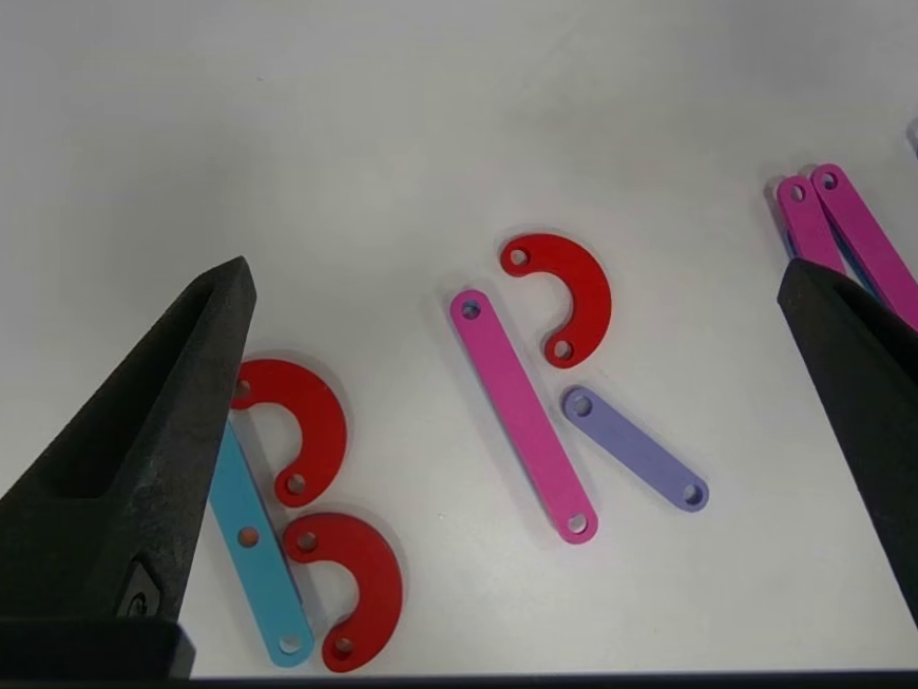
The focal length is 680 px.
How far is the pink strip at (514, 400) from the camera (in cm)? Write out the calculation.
Actual size ≈ 13.1 cm
Edge pixels: (461, 293), (585, 541)
Size in the image = √((585 − 461)² + (541 − 293)²) = 277 px
Depth = focal length × actual size / size in the image = 680 × 13.1 / 277 = 32.2 cm
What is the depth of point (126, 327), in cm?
31.8
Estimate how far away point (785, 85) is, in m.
0.373
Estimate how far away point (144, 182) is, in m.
0.326
